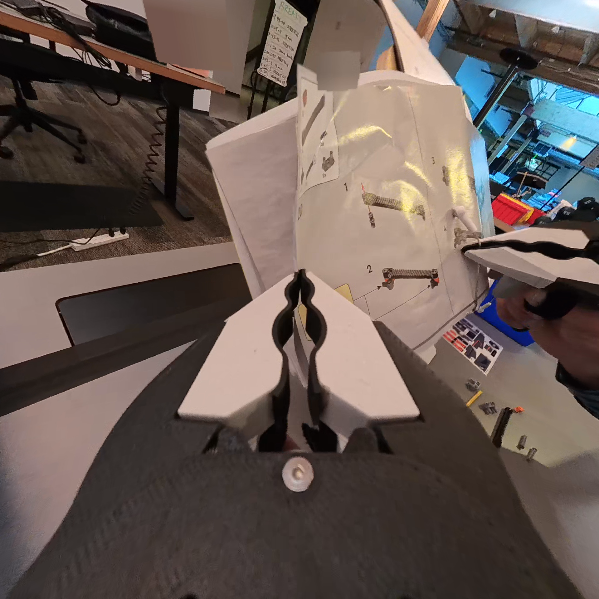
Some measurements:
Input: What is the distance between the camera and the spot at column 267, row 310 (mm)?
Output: 101 mm.
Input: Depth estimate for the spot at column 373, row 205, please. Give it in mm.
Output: 172 mm.
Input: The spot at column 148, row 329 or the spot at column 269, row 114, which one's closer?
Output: The spot at column 269, row 114.
